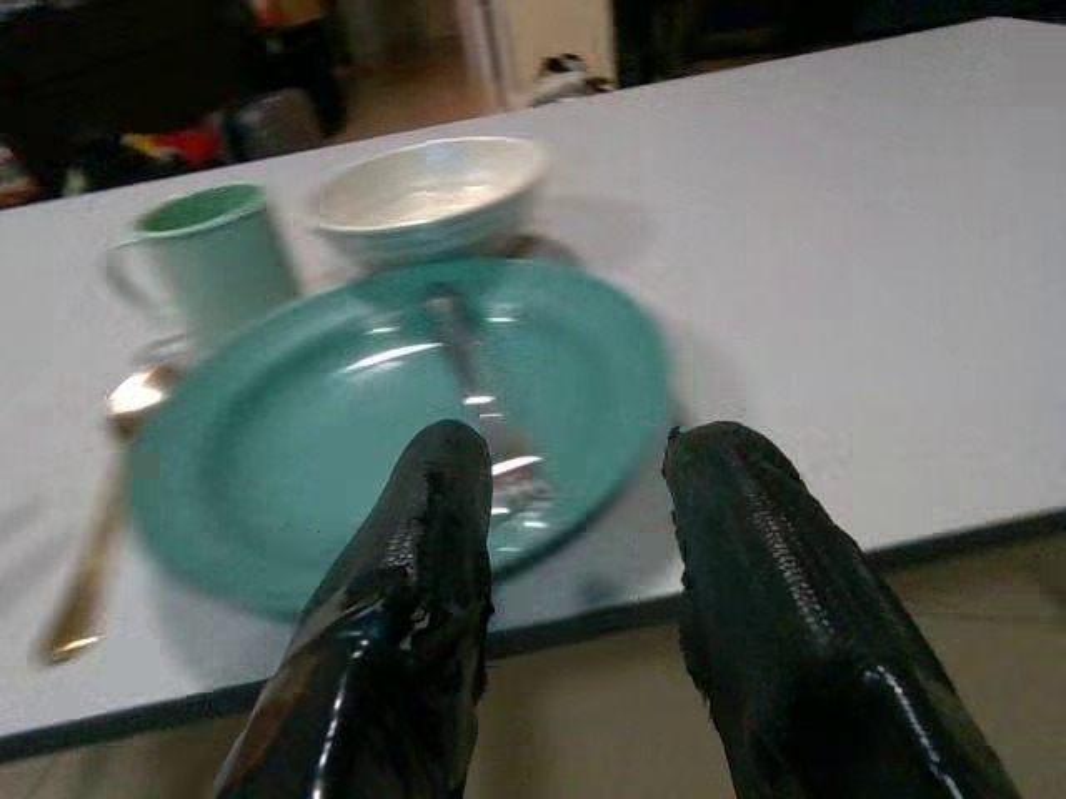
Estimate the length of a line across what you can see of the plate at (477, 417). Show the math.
Real span ≈ 21.3 cm
Opposite edges: (128, 480), (667, 384)
Span in the image = √((667 − 128)² + (480 − 384)²) = 547 px
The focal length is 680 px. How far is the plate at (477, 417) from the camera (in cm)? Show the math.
Distance from the camera = focal length × real span / span in the image = 680 × 21.3 / 547 = 26.5 cm
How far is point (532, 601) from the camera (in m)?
0.221
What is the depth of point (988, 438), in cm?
25.2
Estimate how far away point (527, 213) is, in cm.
38.2
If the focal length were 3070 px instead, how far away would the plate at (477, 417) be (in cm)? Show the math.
Distance from the camera = focal length × real span / span in the image = 3070 × 21.3 / 547 = 119.5 cm
